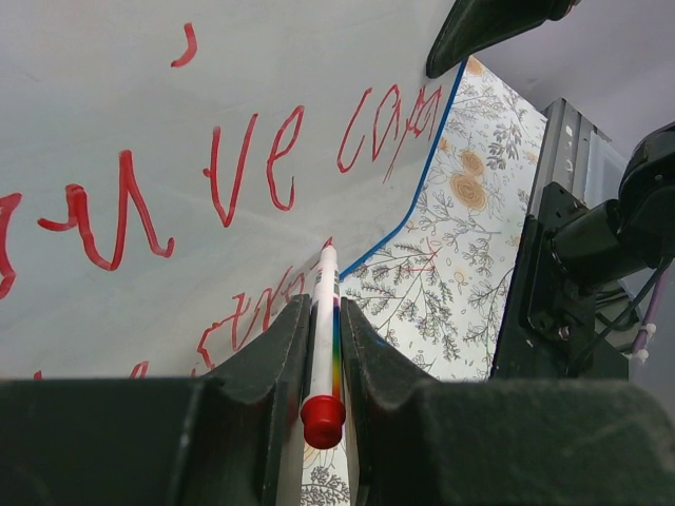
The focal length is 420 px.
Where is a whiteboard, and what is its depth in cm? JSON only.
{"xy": [191, 144], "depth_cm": 11.2}
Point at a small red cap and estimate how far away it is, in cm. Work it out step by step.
Position in the image: (322, 413)
Edges: (323, 395), (323, 448)
Apparent size = 448 - 395 = 53 px
True size: about 1.1 cm
Distance from the camera = focal length * true size / apparent size = 420 * 1.1 / 53 = 8.7 cm
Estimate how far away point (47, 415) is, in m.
0.03
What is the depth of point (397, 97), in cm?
18.6
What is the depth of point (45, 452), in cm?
3.0
